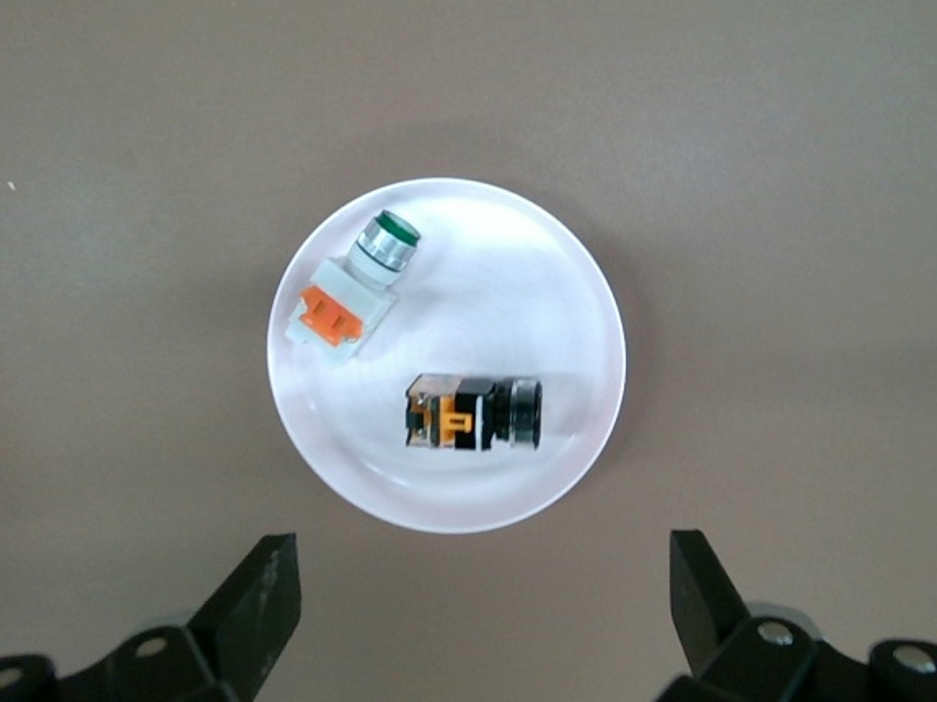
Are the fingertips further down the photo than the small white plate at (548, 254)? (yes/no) Yes.
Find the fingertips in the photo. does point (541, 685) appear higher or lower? Lower.
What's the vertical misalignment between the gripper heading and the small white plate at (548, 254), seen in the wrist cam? Up by 7.1 centimeters.
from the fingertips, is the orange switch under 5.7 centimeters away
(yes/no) No.
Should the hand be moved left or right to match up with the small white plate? Right.
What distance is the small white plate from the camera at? Roughly 32.0 centimeters.
